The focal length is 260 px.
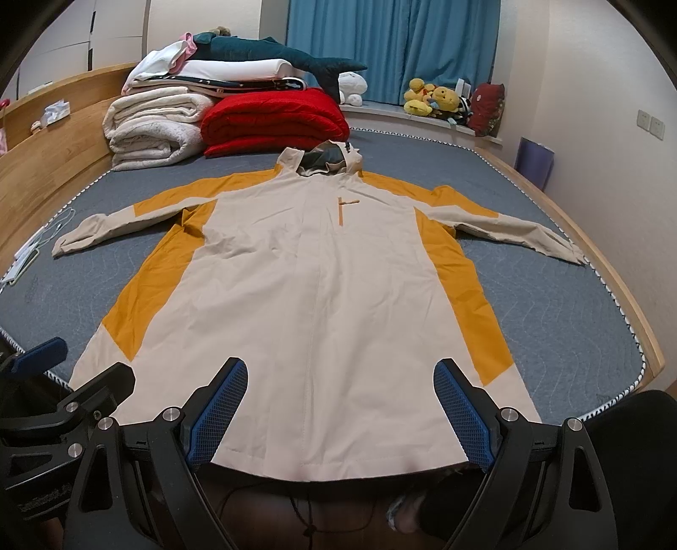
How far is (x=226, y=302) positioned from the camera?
332mm

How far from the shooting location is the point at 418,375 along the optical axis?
28.2 cm

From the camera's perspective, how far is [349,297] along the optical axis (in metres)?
0.355

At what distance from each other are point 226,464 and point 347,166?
689 mm

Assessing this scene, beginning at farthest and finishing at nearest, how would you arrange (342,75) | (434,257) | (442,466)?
(342,75) → (434,257) → (442,466)

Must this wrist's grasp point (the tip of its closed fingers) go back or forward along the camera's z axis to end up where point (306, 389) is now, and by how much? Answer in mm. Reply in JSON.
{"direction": "forward", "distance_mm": 129}

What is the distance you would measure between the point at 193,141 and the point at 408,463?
114.2cm

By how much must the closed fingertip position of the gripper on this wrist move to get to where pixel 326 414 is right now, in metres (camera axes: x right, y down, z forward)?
(-0.014, 0.091, 0.111)

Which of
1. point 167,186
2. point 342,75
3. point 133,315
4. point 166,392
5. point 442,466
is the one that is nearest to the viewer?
point 442,466

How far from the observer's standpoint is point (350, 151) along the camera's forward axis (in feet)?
2.177

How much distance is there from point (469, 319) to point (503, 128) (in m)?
1.468

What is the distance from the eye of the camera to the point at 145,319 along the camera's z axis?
11.90 inches

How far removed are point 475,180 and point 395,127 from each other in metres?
0.644

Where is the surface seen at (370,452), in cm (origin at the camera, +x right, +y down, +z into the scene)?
(3.1, 15.9, 21.4)

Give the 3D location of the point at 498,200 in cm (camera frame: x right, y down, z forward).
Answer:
(54.3, -29.6, 73.5)

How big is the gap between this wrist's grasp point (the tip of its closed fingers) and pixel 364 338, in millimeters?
186

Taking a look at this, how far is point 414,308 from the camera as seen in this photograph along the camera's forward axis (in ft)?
1.161

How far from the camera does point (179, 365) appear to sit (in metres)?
0.262

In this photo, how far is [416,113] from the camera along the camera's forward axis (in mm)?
1158

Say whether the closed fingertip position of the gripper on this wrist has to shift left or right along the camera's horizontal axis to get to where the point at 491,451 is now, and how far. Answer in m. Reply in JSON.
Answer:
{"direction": "right", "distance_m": 0.046}

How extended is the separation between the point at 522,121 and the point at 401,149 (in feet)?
2.805

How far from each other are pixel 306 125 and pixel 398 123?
0.694 meters

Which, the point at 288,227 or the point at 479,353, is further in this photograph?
the point at 288,227

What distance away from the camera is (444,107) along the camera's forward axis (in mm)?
1159

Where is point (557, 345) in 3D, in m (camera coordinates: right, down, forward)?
(0.388, 0.102, 0.332)

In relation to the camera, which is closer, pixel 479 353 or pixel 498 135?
pixel 479 353

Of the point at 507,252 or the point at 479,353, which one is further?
the point at 507,252
